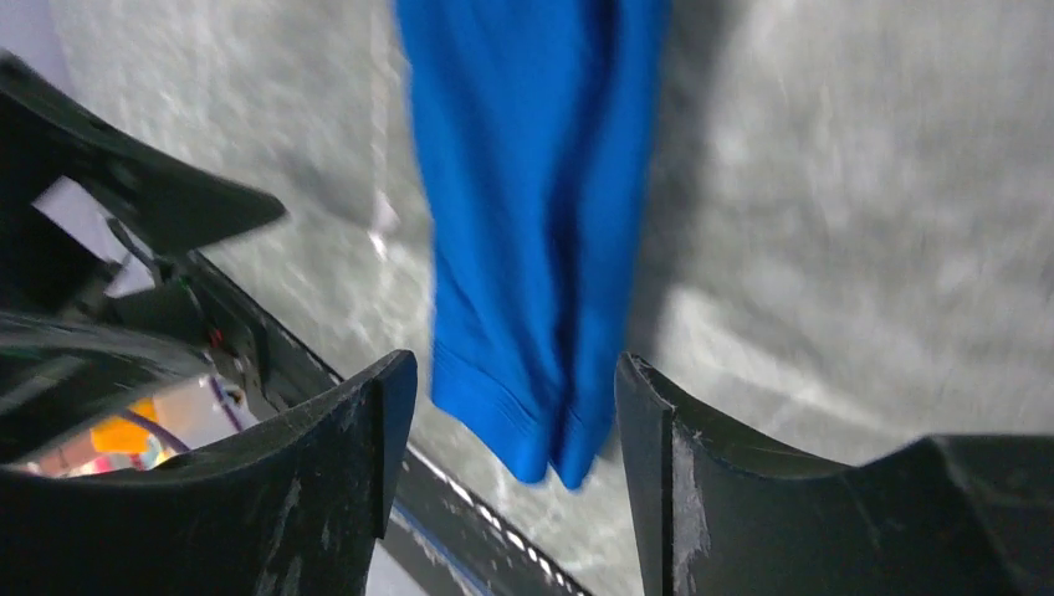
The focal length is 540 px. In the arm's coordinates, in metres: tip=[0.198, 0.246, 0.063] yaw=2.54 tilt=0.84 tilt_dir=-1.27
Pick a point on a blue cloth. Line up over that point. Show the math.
Blue cloth: at (532, 80)
Where the gripper would land: (579, 329)
Gap right in the image ≈ -0.017 m
Gap up in the image ≈ 0.073 m
Image right, in the arm's axes = (cos(yaw), sin(yaw)) = (cos(2.54), sin(2.54)) = (-0.824, 0.566)
Image up, in the arm's axes = (-sin(yaw), cos(yaw)) = (-0.566, -0.824)
Move = gap right · image right + gap up · image up = -0.017 · (-0.824, 0.566) + 0.073 · (-0.566, -0.824) = (-0.027, -0.070) m
New position = tip + move = (0.198, 0.246) + (-0.027, -0.070) = (0.171, 0.176) m
Length of the move = √((-0.027)² + (-0.070)²) = 0.075 m
Lined up before the move (within 0.02 m)? 0.075 ≥ 0.02, so no
